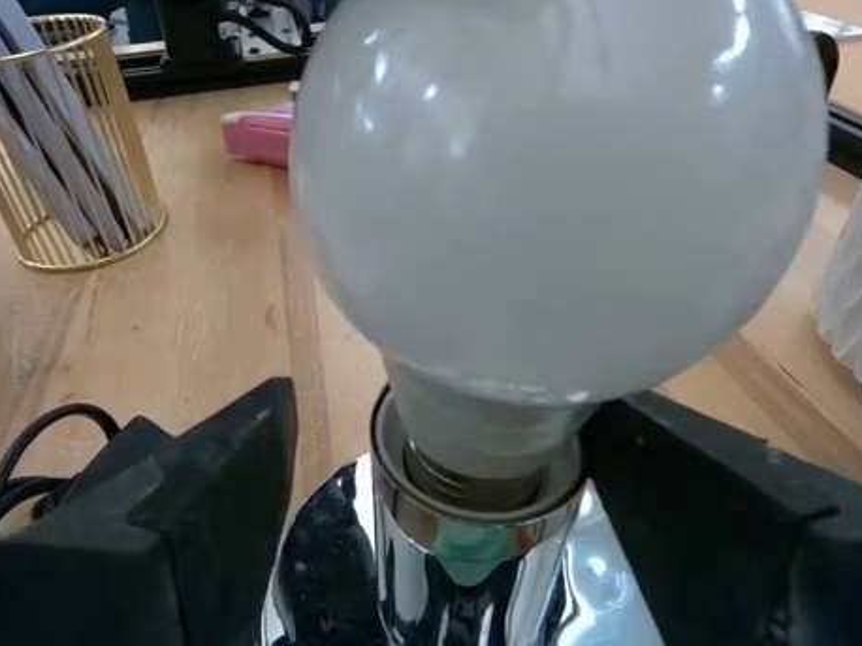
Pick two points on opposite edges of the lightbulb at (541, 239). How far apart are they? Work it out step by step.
Actual size ~ 5.1 cm
Opposite edges: (305, 239), (800, 239)
Size in the image = 800 - 305 = 495 px
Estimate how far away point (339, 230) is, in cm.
6.4
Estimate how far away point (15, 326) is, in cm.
26.8
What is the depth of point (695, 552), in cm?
7.5
